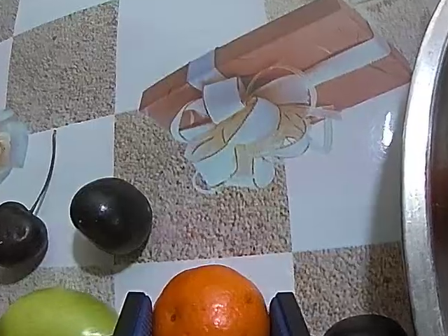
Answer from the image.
To sit in the horizontal centre of the image, should the small dark fruit near (112, 214) move right or left?
right
I need to know whether the small dark fruit near (112, 214) is narrow enough for fingers that open to 6.3 centimeters. Is it?
yep
